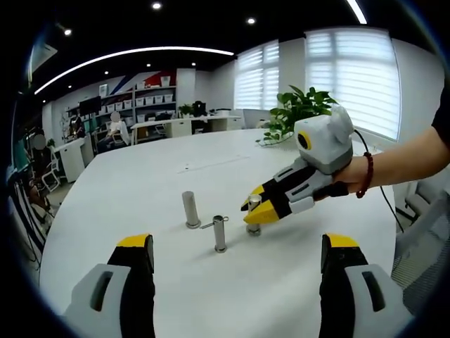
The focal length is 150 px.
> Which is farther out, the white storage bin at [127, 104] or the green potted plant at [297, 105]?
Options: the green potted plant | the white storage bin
the white storage bin
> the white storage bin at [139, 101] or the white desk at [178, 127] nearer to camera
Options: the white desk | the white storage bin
the white desk
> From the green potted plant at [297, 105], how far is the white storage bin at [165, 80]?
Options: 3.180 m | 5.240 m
5.240 m
